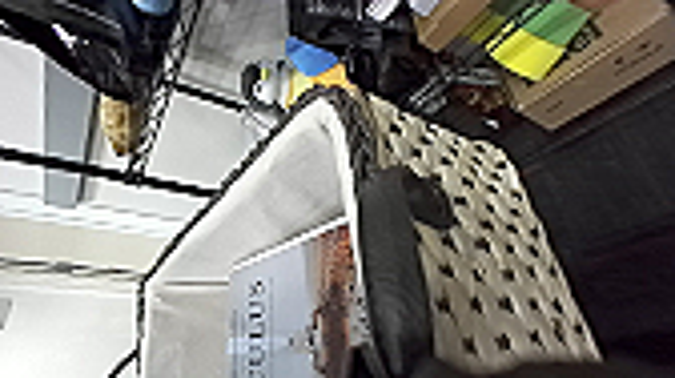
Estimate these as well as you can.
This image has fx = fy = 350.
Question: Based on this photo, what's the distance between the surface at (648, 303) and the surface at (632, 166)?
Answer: About 0.311 m

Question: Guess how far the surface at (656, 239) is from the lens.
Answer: About 0.764 m

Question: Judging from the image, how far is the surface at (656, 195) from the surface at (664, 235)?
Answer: About 0.090 m

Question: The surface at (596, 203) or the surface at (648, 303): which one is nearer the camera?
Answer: The surface at (648, 303)

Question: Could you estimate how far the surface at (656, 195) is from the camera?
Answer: About 0.778 m

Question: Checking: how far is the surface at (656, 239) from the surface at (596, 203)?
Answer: About 0.142 m

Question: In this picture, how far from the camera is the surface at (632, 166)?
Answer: About 0.824 m

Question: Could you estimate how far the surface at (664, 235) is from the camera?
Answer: About 0.755 m

